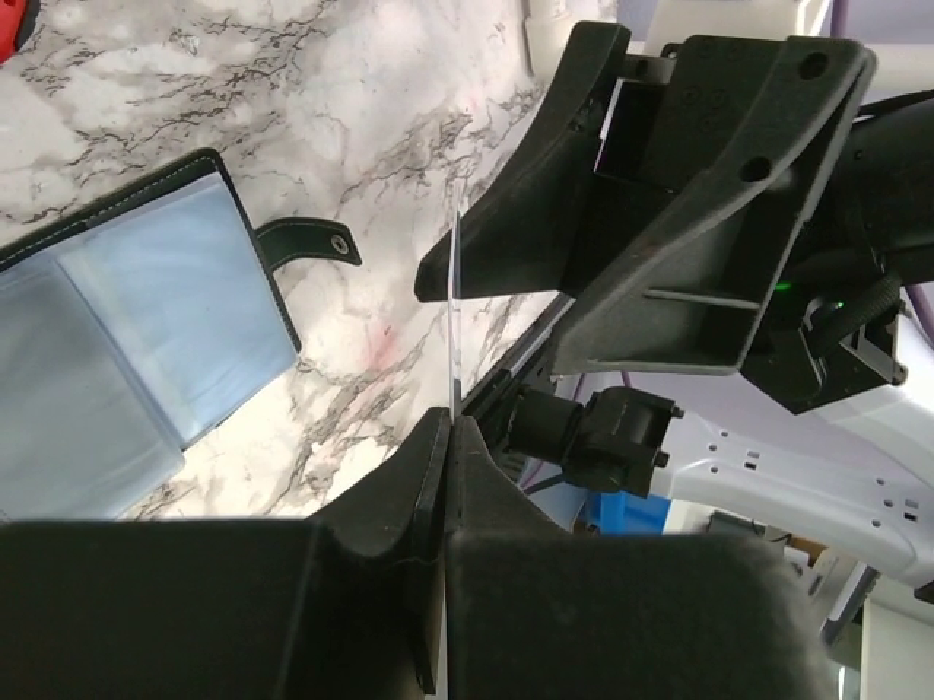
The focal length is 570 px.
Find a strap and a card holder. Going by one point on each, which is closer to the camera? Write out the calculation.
Strap: pixel (296, 236), depth ≈ 26.2 cm
Card holder: pixel (143, 317), depth ≈ 20.7 cm
Comparison: 20.7 < 26.2
Closer: card holder
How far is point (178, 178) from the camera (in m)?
0.209
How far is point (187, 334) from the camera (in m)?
0.222
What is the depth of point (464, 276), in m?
0.191
